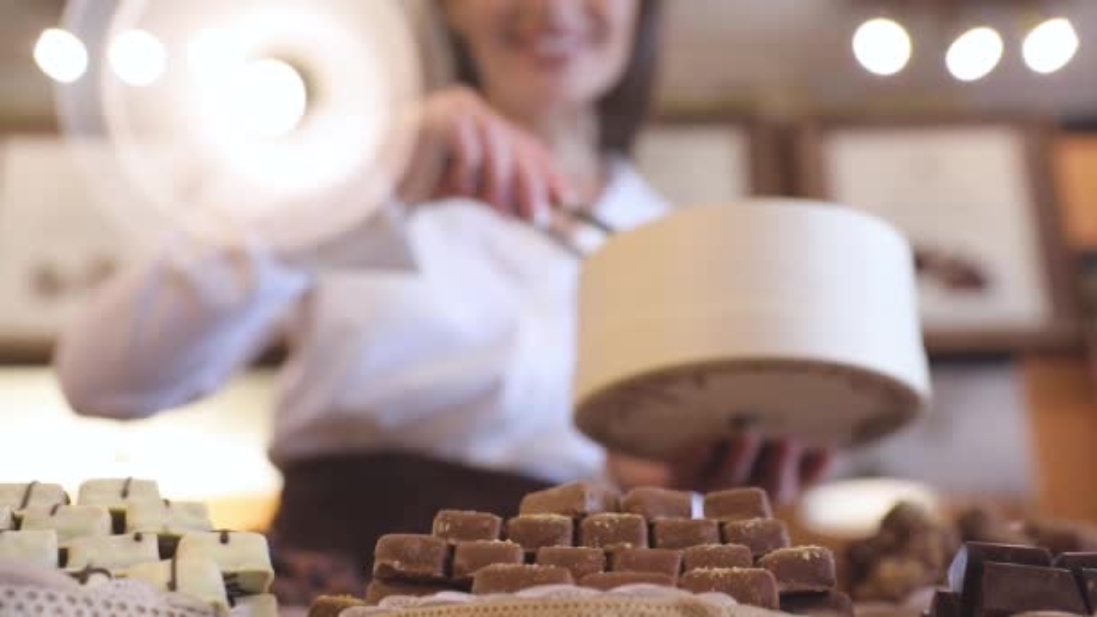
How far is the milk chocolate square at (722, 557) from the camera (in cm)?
48.3
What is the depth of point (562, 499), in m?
0.53
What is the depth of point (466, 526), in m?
0.51
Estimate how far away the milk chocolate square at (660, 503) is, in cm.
53.2
